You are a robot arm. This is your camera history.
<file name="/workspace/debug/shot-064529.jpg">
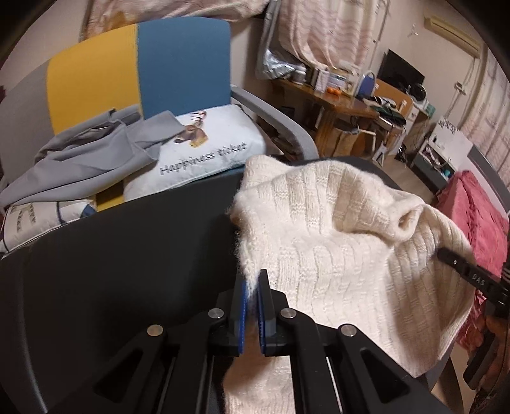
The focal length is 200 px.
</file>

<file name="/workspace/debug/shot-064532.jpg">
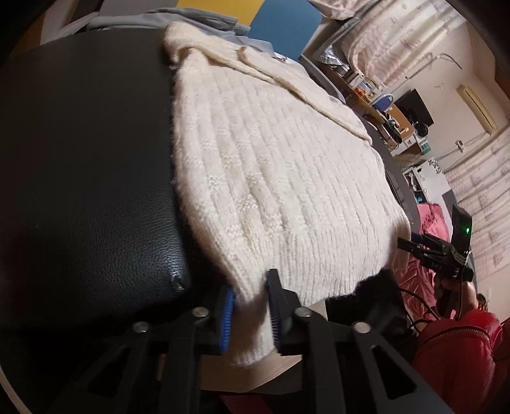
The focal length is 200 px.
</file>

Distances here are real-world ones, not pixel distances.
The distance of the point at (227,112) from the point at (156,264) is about 155 millimeters.
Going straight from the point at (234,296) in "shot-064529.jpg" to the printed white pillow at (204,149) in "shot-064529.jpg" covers 536 millimeters.
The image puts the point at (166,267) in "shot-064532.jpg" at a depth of 103 millimeters.
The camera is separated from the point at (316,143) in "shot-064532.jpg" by 235 millimeters.
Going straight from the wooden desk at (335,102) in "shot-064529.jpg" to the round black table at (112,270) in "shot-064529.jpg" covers 1037 millimeters.
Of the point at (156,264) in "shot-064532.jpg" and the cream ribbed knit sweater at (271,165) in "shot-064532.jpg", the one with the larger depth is the cream ribbed knit sweater at (271,165) in "shot-064532.jpg".
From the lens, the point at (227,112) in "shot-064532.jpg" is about 172 millimeters away.
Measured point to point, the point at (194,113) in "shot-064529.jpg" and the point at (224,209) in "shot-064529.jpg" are 513 millimeters apart.
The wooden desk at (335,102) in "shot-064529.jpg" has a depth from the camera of 761 millimeters.
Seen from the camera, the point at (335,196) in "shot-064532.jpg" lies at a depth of 200 millimeters.
